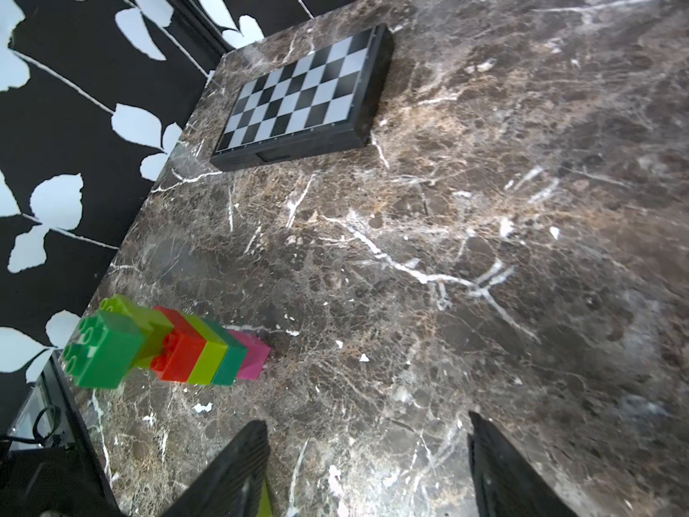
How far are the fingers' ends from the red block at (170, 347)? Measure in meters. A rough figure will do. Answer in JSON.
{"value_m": 0.18}

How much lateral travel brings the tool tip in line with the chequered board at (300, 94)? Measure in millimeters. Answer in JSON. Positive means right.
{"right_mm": -88}

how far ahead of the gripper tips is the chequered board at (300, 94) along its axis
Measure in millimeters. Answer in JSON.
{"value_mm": 367}

